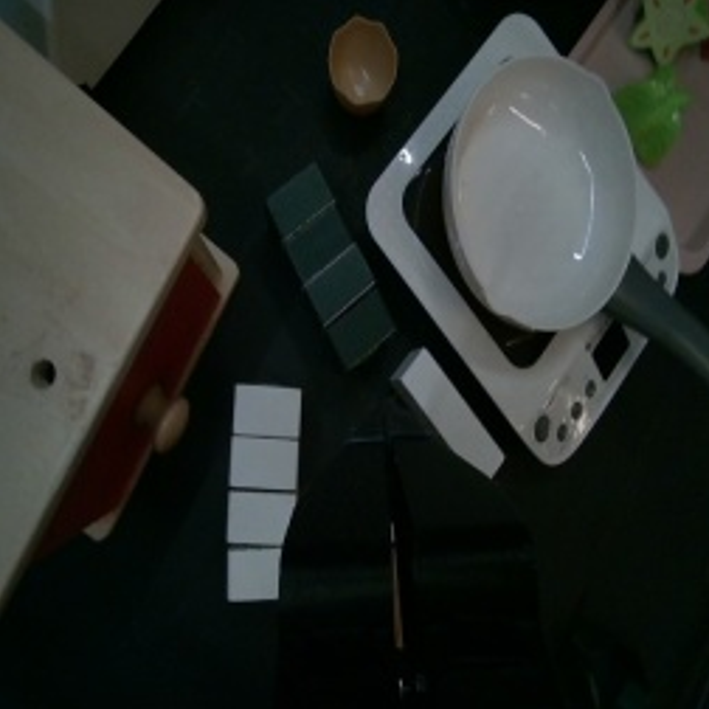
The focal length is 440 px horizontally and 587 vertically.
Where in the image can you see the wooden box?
(82, 305)

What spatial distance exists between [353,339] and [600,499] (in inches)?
7.73

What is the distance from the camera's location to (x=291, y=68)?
0.284 meters

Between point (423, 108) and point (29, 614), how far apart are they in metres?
0.337

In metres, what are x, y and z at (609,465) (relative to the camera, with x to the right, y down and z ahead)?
(0.176, 0.058, 0.301)

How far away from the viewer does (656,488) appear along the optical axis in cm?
30.4

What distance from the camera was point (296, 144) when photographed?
0.282m

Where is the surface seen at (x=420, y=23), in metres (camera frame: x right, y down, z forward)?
(0.044, -0.166, 0.293)

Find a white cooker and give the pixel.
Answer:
[533, 417]

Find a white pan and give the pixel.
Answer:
(552, 184)

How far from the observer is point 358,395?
0.917 feet

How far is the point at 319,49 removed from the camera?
28.7cm

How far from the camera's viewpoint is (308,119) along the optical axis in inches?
11.16

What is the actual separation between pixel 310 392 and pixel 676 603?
278mm

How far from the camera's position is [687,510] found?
30.6 cm

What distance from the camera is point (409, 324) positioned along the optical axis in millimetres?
286
